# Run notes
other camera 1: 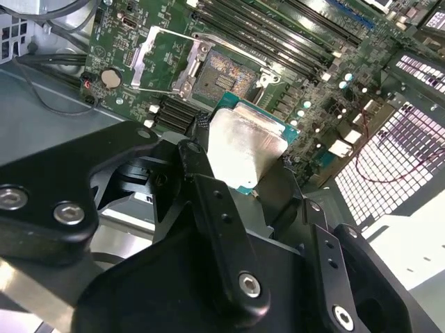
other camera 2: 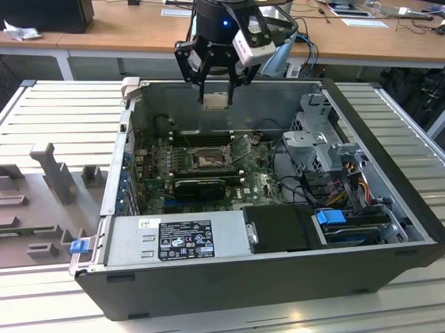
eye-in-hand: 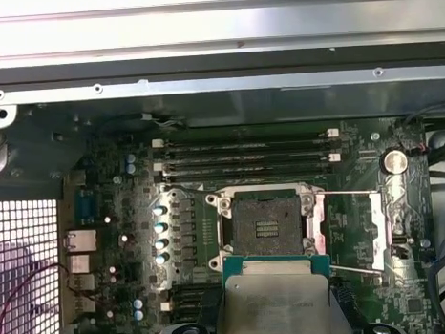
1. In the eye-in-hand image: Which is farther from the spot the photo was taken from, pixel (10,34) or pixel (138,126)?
Pixel (10,34).
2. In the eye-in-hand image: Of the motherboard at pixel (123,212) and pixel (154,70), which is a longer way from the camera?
The motherboard at pixel (123,212).
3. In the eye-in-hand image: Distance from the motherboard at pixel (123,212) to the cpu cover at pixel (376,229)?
219 millimetres.
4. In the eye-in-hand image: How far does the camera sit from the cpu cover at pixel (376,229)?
316 millimetres.
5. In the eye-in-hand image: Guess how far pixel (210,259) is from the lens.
329 millimetres.
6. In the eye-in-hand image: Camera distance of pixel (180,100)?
253 millimetres.
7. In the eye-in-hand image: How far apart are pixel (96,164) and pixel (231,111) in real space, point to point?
135 millimetres.
